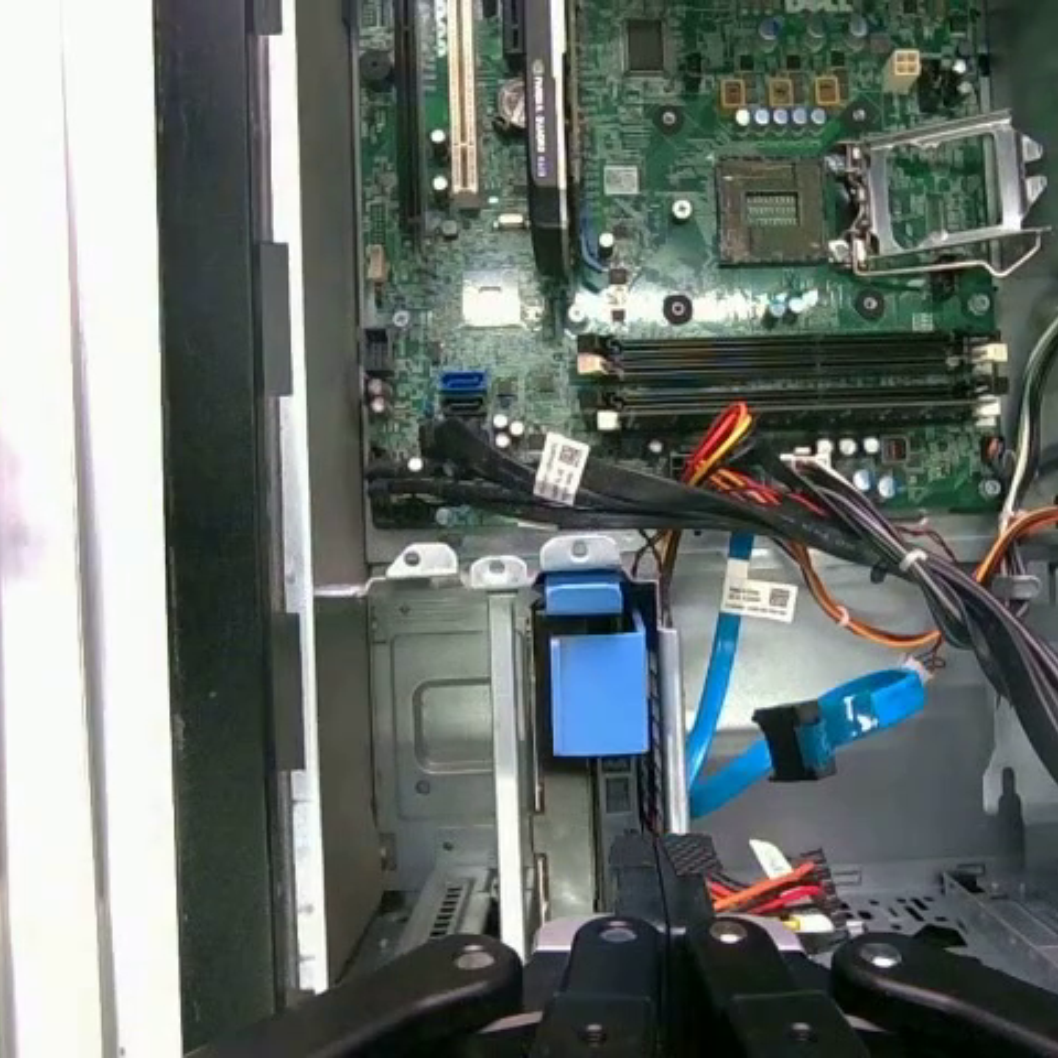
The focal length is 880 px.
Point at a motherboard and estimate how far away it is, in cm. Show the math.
Pixel: (618, 192)
Edges: (364, 256), (977, 256)
Size in pixels = 977 − 364 = 613 px
Actual size ≈ 23.3 cm
Distance = focal length × actual size ÷ size in pixels = 880 × 23.3 ÷ 613 = 33.4 cm
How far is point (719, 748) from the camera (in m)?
0.348
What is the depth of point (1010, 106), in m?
0.334
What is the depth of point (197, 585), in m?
0.171
